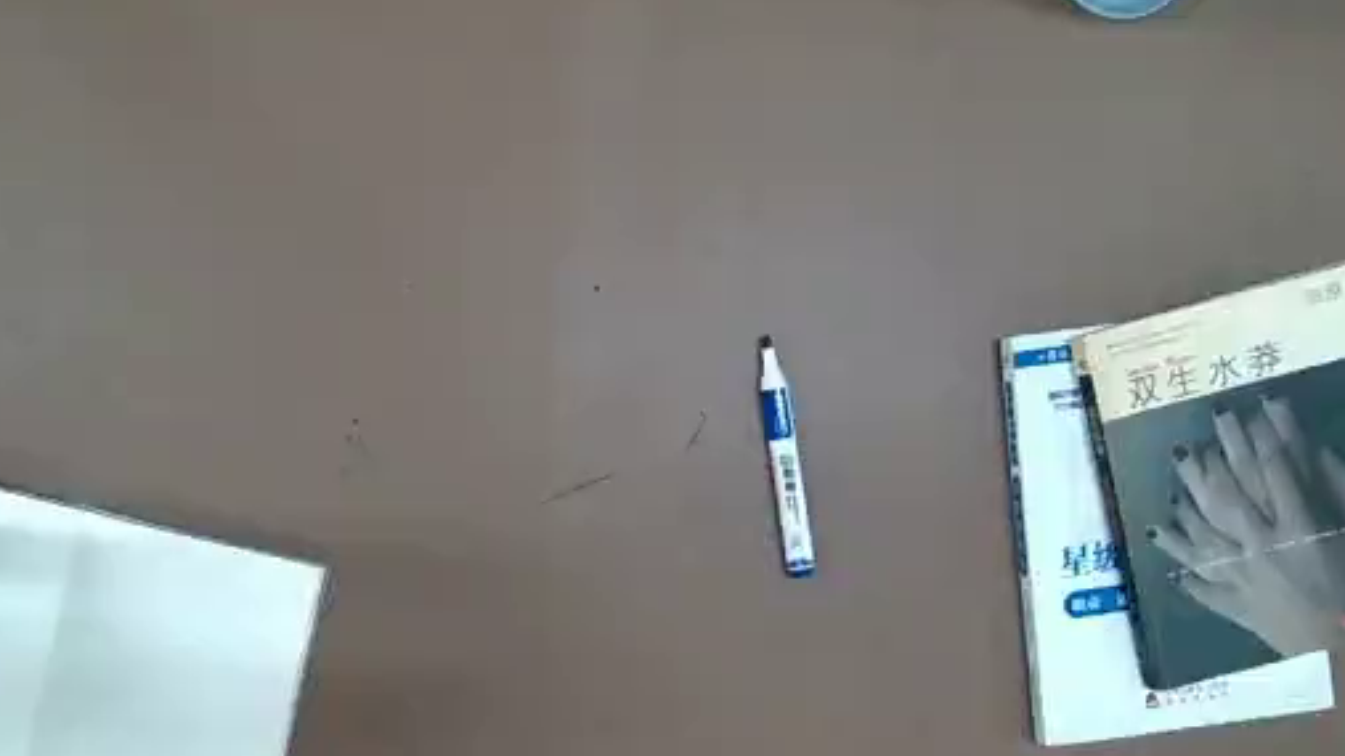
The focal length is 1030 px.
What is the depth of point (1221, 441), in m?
0.568
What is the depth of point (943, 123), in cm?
57.4
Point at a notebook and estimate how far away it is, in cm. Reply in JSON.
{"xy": [78, 717], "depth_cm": 57.8}
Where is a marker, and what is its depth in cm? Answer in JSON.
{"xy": [773, 385], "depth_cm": 57.6}
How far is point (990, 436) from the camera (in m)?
0.590
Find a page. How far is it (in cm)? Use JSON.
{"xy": [184, 632], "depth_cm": 57.8}
